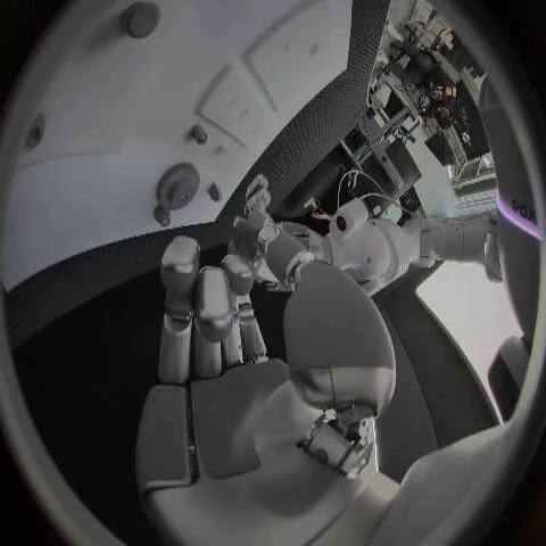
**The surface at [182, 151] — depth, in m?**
0.141 metres

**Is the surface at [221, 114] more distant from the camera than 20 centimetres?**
No

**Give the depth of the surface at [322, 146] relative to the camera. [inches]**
16.9 inches

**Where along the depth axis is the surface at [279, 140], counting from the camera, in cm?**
26.5 centimetres

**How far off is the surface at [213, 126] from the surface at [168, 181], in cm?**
7.4 centimetres

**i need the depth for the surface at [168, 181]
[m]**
0.147 metres

